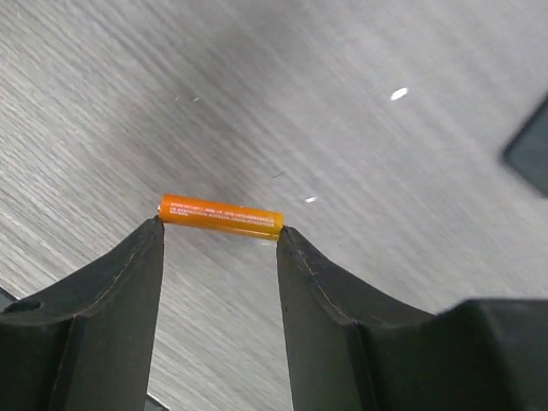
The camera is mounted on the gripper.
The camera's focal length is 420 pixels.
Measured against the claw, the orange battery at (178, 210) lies left.
